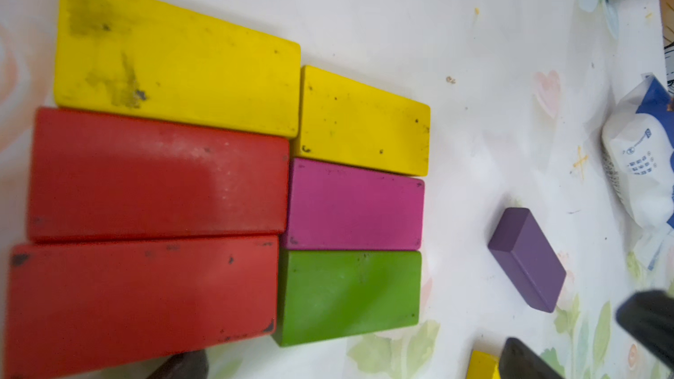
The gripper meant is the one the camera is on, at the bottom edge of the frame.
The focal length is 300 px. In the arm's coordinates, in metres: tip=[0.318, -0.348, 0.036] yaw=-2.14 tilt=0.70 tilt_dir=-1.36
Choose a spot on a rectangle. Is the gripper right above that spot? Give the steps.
Rectangle: at (111, 303)
Spot straight below the gripper: (336, 338)
Offset right in the picture: about -0.064 m
Offset up in the picture: about 0.023 m
Picture right, in the arm's axes = (cos(yaw), sin(yaw)) = (cos(-2.14), sin(-2.14)) = (-0.539, -0.842)
Picture up, in the arm's axes = (-sin(yaw), cos(yaw)) = (0.842, -0.539)
Move = offset right * picture right + offset up * picture up = -0.064 * (-0.539, -0.842) + 0.023 * (0.842, -0.539) = (0.054, 0.041) m
Target = tip + move = (0.318, -0.348) + (0.054, 0.041) = (0.372, -0.307) m
Distance to move = sqrt(0.054^2 + 0.041^2) = 0.068 m
Lined up (within 0.02 m)? 0.068 >= 0.02, so no
